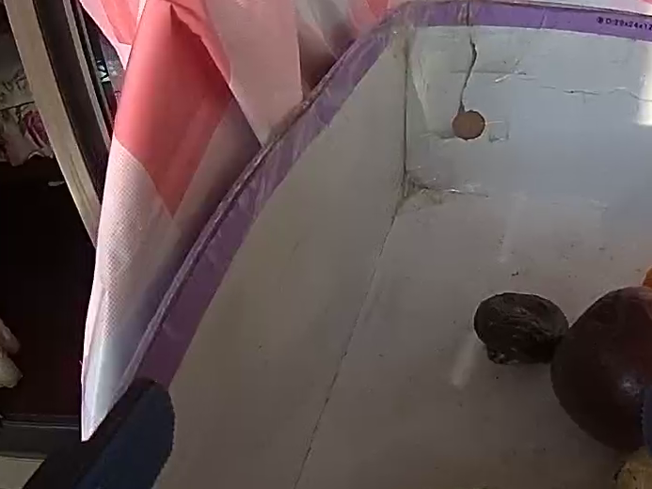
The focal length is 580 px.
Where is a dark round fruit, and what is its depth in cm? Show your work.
Pixel: (515, 326)
Opposite edges: (520, 293), (520, 362)
Apparent span = 362 - 293 = 69 px
Real span ≈ 3.0 cm
Depth = focal length * real span / apparent span = 580 * 3.0 / 69 = 25.2 cm
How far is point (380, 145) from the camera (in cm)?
27.8
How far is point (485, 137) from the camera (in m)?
0.319
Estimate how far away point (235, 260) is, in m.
0.163
